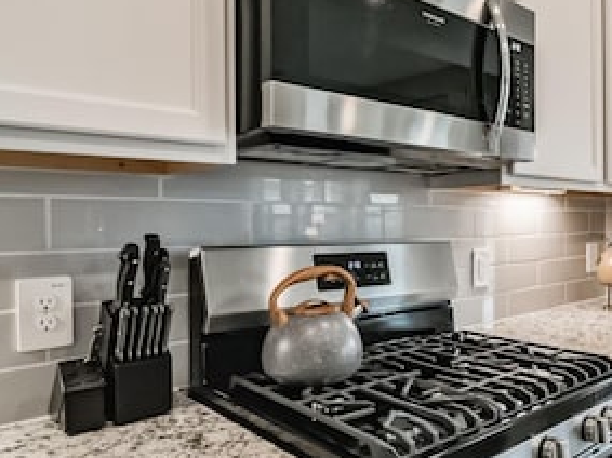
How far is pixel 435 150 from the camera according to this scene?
4.02ft

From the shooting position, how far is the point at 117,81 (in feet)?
3.08

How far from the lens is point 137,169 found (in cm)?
121

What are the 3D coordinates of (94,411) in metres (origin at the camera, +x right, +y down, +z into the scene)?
(-0.33, 0.30, 1.06)

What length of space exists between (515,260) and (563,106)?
1.98ft

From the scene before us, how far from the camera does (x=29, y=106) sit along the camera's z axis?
87cm

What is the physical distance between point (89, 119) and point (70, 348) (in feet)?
1.55

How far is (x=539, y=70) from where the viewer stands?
152 cm

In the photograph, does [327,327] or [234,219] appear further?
[234,219]

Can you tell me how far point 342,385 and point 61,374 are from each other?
487 millimetres

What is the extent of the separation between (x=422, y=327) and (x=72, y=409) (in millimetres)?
874

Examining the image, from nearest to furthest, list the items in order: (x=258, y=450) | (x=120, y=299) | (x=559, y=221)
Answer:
(x=258, y=450), (x=120, y=299), (x=559, y=221)

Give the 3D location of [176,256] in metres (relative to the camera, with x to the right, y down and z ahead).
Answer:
(-0.25, 0.05, 1.27)

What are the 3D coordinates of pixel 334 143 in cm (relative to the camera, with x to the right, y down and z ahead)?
(7, -18, 116)

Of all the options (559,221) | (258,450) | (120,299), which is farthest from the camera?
(559,221)

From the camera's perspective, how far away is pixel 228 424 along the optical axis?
3.47ft

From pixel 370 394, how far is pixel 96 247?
1.94ft

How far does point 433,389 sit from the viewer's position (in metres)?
1.08

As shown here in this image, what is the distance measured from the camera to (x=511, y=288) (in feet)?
6.27

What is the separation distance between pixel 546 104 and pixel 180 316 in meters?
1.13

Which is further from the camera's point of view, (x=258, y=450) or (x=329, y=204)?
(x=329, y=204)

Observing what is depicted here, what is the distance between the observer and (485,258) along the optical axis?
180 cm
